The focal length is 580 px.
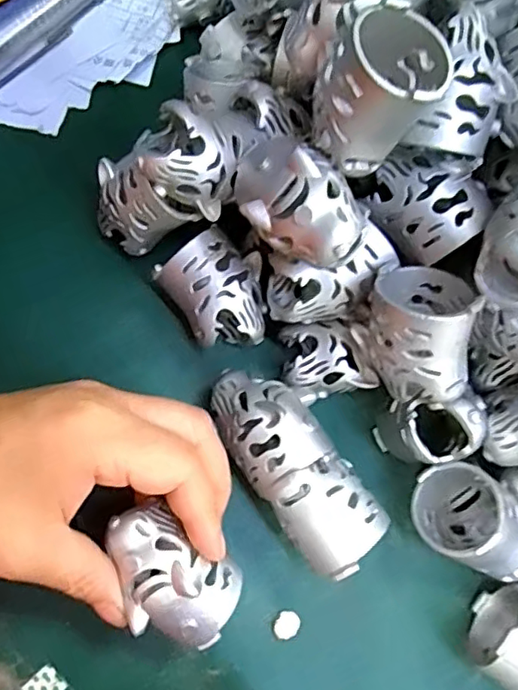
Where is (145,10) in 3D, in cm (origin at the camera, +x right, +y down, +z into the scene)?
(-6.4, -18.9, 31.8)

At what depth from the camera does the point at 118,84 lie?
0.303m

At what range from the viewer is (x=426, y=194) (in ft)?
0.778

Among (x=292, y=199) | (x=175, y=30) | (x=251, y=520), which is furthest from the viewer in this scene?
(x=175, y=30)

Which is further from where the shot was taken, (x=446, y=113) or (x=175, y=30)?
(x=175, y=30)

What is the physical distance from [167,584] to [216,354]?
0.106m

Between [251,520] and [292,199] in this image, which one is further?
[251,520]

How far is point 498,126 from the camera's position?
0.235 m

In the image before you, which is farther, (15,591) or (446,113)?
(15,591)

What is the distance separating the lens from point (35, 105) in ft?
0.965

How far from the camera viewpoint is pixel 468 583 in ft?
0.934

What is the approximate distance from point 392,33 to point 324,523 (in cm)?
18.2

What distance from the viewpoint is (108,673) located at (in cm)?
24.8

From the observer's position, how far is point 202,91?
25.9 centimetres

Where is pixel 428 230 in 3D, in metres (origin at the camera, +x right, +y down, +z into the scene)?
(0.067, -0.046, 0.240)

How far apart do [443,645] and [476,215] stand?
0.628ft

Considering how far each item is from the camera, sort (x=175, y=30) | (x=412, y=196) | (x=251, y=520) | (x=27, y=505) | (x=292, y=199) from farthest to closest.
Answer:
(x=175, y=30)
(x=251, y=520)
(x=412, y=196)
(x=292, y=199)
(x=27, y=505)

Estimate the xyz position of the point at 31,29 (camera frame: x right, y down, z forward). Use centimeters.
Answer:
(-11.8, -16.4, 28.9)

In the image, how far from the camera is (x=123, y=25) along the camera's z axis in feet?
1.035

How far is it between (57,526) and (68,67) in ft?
0.780

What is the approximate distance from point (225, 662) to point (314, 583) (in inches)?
2.01

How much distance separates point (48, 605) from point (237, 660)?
85 millimetres

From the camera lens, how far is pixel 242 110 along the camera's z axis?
0.804ft
